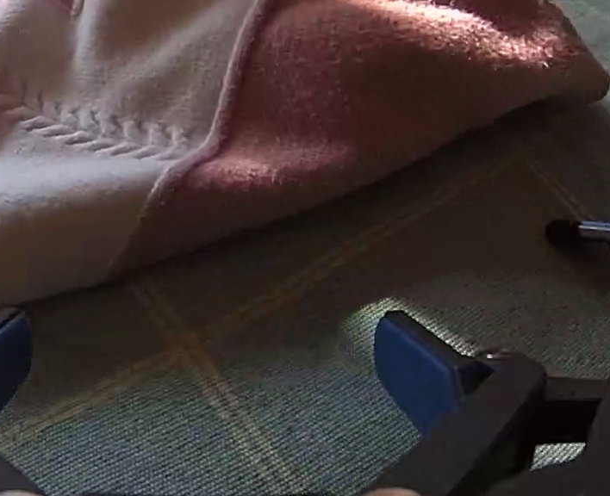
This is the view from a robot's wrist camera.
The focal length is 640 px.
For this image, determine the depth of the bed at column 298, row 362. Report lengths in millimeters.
The depth of the bed at column 298, row 362 is 187 mm.
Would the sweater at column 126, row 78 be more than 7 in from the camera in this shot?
Yes.
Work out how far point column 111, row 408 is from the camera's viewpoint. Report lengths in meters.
Point column 111, row 408 appears at a camera distance of 0.173 m.
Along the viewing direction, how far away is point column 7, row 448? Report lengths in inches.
Point column 7, row 448 lies at roughly 6.4 in from the camera.
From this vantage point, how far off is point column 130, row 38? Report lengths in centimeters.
Measured from the camera, point column 130, row 38 is 22.9 cm away.
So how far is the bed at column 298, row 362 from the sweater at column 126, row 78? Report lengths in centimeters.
The vector from the bed at column 298, row 362 to the sweater at column 126, row 78 has a length of 12.2 cm.
